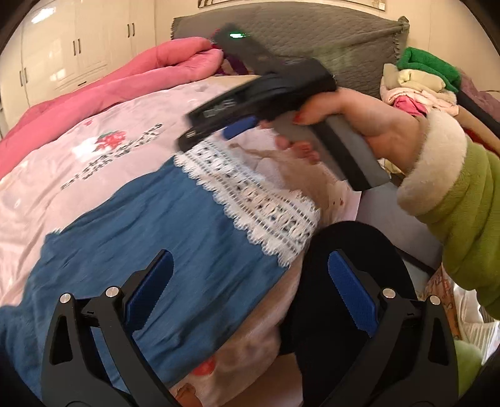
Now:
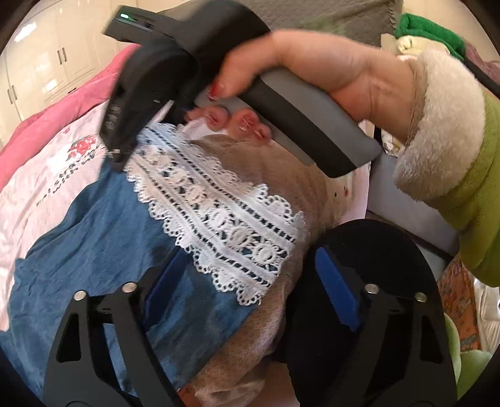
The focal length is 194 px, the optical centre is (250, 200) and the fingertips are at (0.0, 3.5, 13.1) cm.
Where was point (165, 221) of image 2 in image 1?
[225, 206]
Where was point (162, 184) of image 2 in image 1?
[225, 180]
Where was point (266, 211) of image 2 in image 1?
[297, 206]
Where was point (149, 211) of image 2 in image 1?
[213, 196]
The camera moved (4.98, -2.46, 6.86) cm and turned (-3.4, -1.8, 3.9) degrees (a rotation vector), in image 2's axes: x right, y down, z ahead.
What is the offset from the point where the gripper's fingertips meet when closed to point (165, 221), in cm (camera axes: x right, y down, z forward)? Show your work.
Match in image 1: (225, 206)
Lens distortion: too large to triangulate
Depth by eye: about 14.9 cm
Right of the camera: about -7.0 cm
Down from the camera: about 1.8 cm
Offset = (right, down, depth) - fingertips = (-7.0, 1.8, 14.9) - (0.0, 3.5, 13.1) = (-7.0, -1.7, 1.8) cm
Is that point where the fingertips would close? no
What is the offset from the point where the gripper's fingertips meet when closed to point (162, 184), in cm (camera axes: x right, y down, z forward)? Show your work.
Match in image 1: (225, 180)
Lens distortion: too large to triangulate
Depth by eye: about 16.4 cm
Right of the camera: about -8.0 cm
Down from the camera: about -1.4 cm
Offset = (right, down, depth) - fingertips = (-8.0, -1.4, 16.4) - (0.0, 3.5, 13.1) = (-8.0, -4.9, 3.3) cm
Is that point where the fingertips would close? no
